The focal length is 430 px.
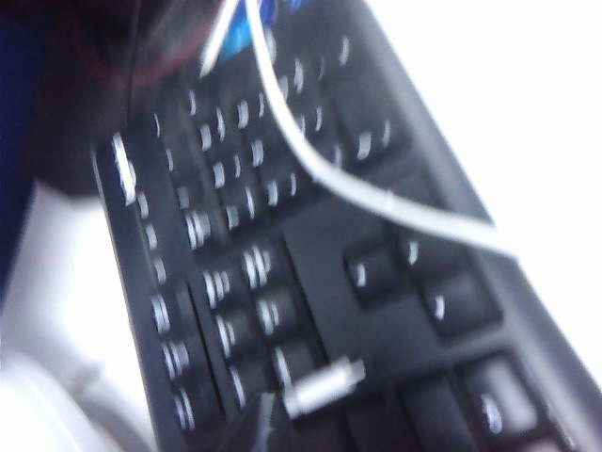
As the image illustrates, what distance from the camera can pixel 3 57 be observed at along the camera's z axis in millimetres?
255

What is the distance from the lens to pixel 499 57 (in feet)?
0.56

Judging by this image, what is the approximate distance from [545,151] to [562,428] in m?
0.09

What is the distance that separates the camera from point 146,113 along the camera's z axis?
0.20 metres

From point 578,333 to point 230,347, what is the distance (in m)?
0.12

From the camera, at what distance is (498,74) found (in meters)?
0.17

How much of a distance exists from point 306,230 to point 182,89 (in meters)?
0.09

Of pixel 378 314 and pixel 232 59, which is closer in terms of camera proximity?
pixel 378 314

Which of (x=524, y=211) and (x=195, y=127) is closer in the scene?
(x=524, y=211)

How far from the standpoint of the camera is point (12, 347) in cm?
26.3

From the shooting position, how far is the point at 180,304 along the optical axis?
17.4 cm

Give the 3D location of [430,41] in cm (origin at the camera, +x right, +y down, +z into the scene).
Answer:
(5.3, -8.0, 18.6)

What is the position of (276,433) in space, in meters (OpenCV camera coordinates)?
(-0.006, 0.039, 0.081)

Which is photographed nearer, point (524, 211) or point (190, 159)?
point (524, 211)

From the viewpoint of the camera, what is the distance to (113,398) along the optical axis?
22.2cm

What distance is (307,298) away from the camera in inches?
6.00

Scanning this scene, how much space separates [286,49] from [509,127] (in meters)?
0.09
